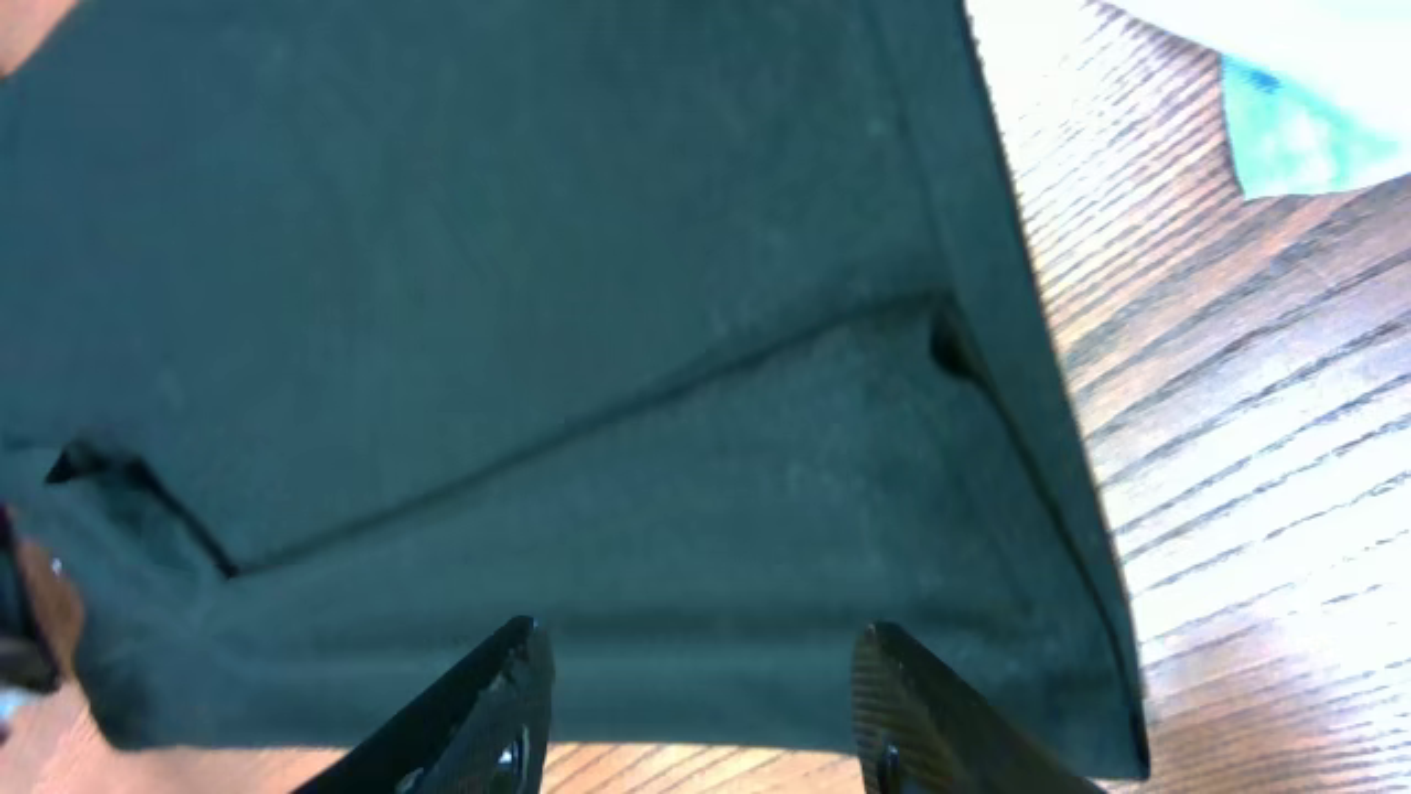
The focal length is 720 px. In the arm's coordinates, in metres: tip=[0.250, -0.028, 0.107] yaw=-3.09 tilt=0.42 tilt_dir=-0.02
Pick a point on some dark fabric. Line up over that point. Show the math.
Dark fabric: at (521, 320)
Where the gripper would land: (876, 369)
Error right in the image ≈ -0.118 m
Error up in the image ≈ -0.002 m
Image right, in the arm's axes = (cos(yaw), sin(yaw)) = (cos(-3.09), sin(-3.09)) = (-0.999, -0.052)
Image up, in the arm's axes = (-sin(yaw), cos(yaw)) = (0.052, -0.999)
Move = error right · image right + error up · image up = -0.118 · (-0.999, -0.052) + (-0.002) · (0.052, -0.999) = (0.118, 0.008) m
Target = tip + move = (0.250, -0.028) + (0.118, 0.008) = (0.368, -0.020) m
Length of the move = √(0.118² + 0.008²) = 0.118 m
Lined up before moving (within 0.02 m)? 0.118 ≥ 0.02, so no
